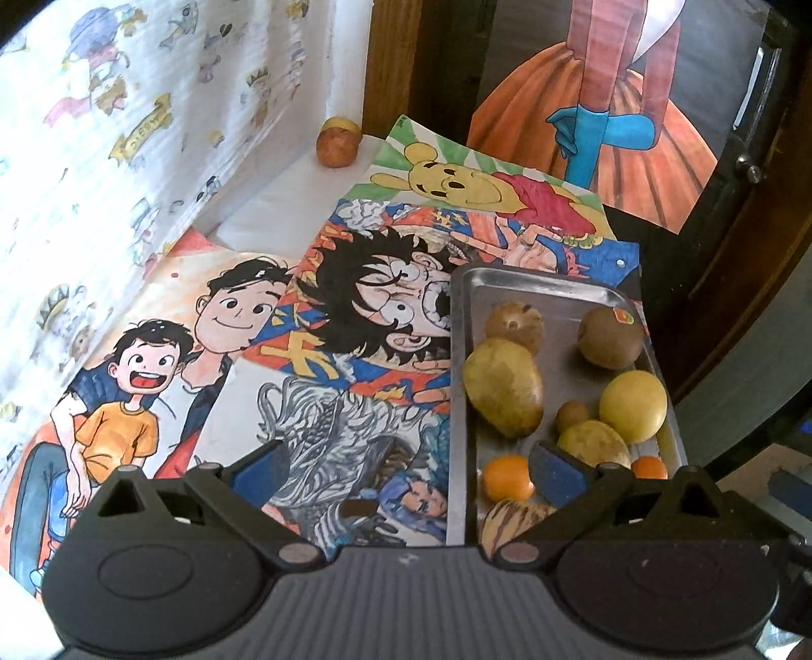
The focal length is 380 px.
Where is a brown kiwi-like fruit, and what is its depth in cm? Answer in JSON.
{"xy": [514, 322], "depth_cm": 28.5}
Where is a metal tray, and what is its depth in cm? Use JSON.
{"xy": [480, 287], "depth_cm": 35.9}
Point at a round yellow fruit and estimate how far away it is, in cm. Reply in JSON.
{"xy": [633, 406], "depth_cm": 23.7}
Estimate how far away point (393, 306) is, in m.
0.33
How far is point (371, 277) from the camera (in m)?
0.35
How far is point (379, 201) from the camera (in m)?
0.42
